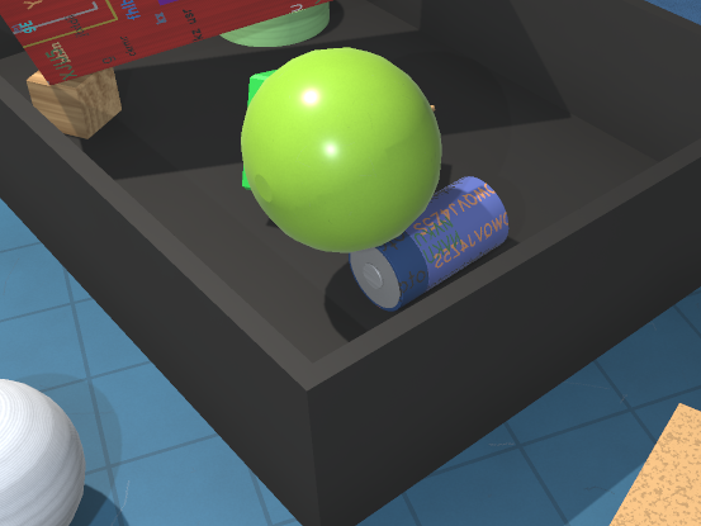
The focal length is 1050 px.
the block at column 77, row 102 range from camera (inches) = 20
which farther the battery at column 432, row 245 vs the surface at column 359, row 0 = surface at column 359, row 0
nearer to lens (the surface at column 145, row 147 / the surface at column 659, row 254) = surface at column 659, row 254
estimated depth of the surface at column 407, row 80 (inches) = 15
